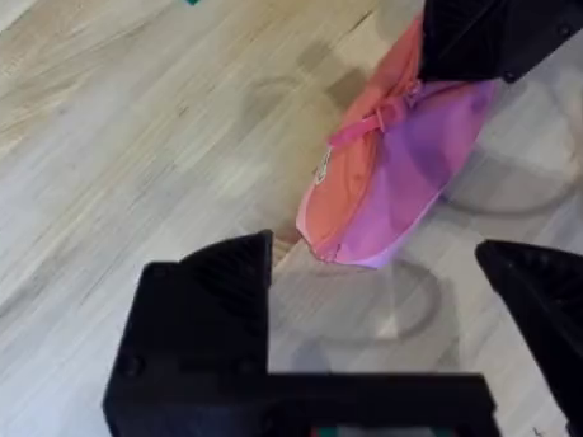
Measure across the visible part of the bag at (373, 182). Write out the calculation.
True size: about 14.8 cm
Opposite edges: (321, 258), (444, 82)
Size in the image = sqrt((444 - 321)^2 + (258 - 82)^2) = 215 px
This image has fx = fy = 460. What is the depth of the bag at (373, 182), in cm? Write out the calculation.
Distance from the camera = focal length * true size / size in the image = 460 * 14.8 / 215 = 31.7 cm
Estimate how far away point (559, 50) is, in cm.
40.3
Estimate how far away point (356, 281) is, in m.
0.359
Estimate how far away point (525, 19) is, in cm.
25.1
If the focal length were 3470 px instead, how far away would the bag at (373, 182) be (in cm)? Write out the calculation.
Distance from the camera = focal length * true size / size in the image = 3470 * 14.8 / 215 = 238.9 cm
